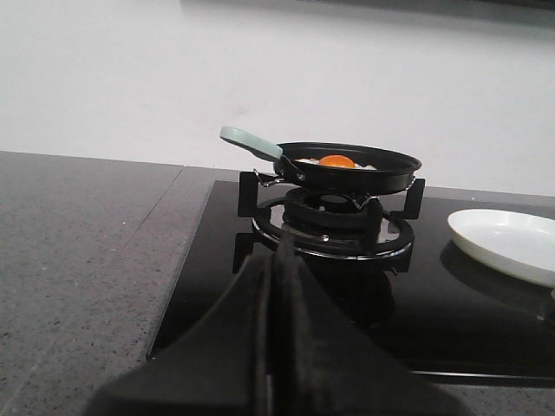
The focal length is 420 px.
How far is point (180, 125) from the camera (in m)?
0.711
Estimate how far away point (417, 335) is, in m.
0.299
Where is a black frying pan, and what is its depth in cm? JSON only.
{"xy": [392, 177], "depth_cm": 40.1}
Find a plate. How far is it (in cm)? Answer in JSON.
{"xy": [513, 243], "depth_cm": 49.3}
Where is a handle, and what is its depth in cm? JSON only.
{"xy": [263, 149], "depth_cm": 37.6}
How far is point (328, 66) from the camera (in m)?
0.696
